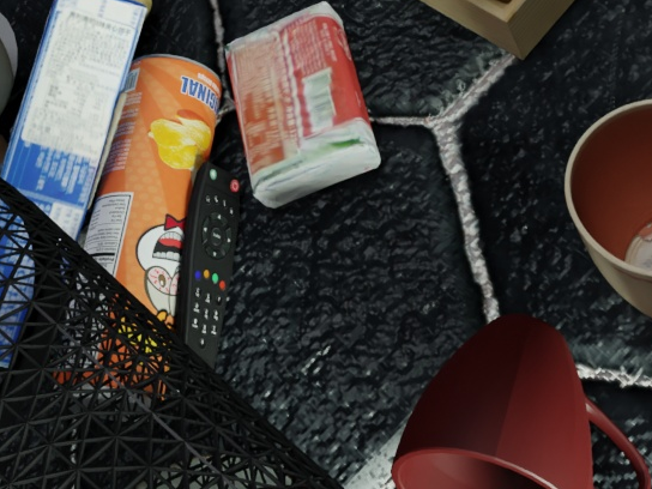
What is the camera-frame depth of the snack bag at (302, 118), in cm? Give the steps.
Opposite edges: (273, 23), (320, 190)
Actual size across the view ≈ 10.6 cm
Size in the image = √((320 - 273)² + (190 - 23)²) = 173 px
Focal length ≈ 1100 px
Depth = focal length · actual size / size in the image = 1100 · 10.6 / 173 = 67.4 cm
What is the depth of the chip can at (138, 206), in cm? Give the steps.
Opposite edges: (170, 55), (106, 398)
Actual size across the view ≈ 20.8 cm
Size in the image = √((170 - 106)² + (398 - 55)²) = 349 px
Depth = focal length · actual size / size in the image = 1100 · 20.8 / 349 = 65.6 cm
